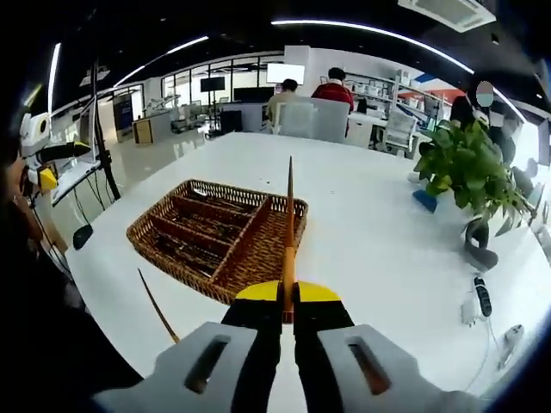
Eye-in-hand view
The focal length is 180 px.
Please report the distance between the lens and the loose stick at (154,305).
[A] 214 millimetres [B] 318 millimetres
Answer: [A]
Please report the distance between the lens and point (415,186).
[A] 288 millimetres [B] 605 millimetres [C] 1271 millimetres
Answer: [B]
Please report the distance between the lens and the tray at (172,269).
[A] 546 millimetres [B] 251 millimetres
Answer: [B]
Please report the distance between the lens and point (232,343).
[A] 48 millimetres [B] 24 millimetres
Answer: [A]
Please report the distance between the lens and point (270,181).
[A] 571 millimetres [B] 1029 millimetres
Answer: [A]
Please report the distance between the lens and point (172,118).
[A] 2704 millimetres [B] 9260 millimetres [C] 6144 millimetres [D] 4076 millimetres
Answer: [D]
